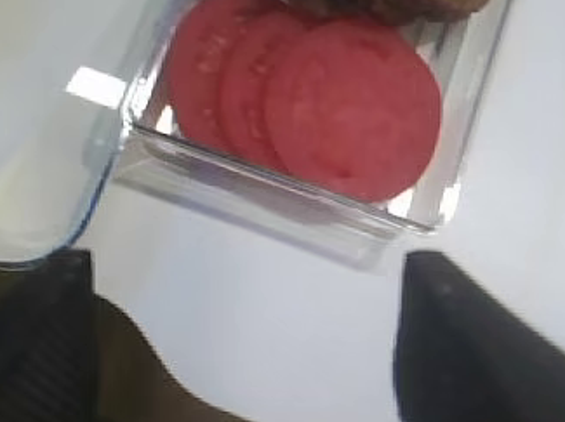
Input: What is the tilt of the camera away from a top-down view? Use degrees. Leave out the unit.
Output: 12
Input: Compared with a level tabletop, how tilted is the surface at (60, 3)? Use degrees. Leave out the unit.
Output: 0
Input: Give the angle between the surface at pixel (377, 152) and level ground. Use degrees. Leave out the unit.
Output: 17
